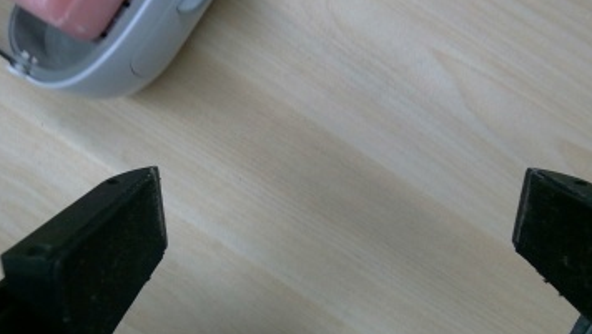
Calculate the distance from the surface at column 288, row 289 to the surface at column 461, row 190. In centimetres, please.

11 centimeters.

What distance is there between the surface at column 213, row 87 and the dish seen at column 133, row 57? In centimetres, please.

5 centimeters.

